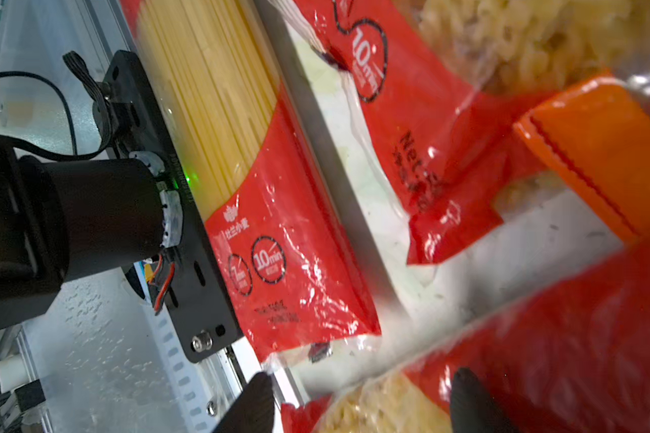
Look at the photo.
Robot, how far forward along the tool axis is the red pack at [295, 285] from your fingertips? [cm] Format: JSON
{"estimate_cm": 5.3}
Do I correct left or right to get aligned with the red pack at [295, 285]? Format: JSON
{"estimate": "left"}
